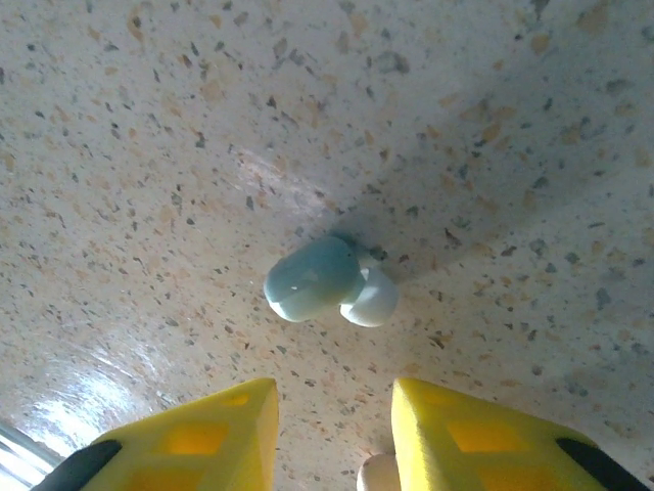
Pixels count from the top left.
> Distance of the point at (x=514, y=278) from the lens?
The camera is 77 mm from the point at (x=514, y=278).
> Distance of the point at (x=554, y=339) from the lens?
The camera is 79 mm from the point at (x=554, y=339).
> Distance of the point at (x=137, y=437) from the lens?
The camera is 64 mm from the point at (x=137, y=437).
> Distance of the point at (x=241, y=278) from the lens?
The camera is 102 mm from the point at (x=241, y=278).
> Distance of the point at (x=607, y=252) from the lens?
The camera is 69 mm from the point at (x=607, y=252).
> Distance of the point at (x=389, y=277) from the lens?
The camera is 86 mm from the point at (x=389, y=277).
